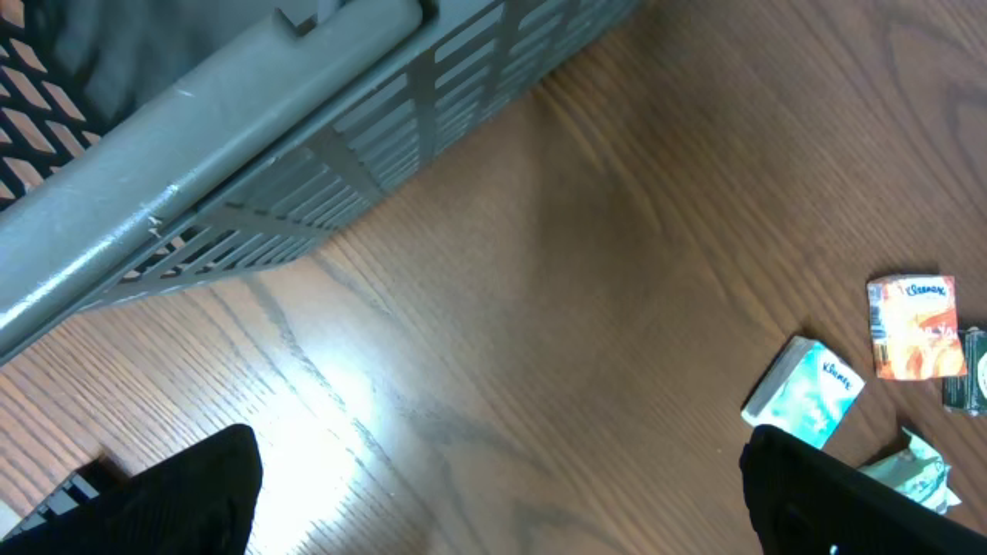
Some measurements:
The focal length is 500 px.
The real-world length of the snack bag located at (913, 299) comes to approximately 74 millimeters.
